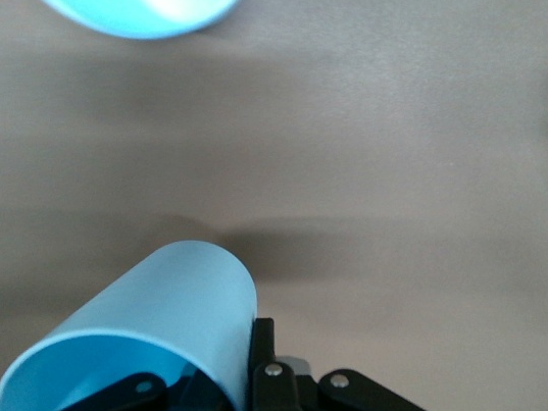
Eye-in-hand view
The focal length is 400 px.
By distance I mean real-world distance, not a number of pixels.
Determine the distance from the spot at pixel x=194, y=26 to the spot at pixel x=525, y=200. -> around 21.1 cm
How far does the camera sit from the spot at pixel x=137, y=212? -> around 22.8 cm
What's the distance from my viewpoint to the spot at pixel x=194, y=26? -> around 19.2 cm
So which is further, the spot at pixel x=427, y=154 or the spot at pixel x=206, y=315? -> the spot at pixel x=427, y=154
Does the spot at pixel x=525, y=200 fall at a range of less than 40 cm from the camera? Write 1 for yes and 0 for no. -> 1
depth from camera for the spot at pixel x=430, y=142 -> around 21.9 cm
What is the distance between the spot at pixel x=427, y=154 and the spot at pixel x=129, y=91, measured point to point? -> around 16.7 cm
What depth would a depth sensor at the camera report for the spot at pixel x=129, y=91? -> around 20.7 cm
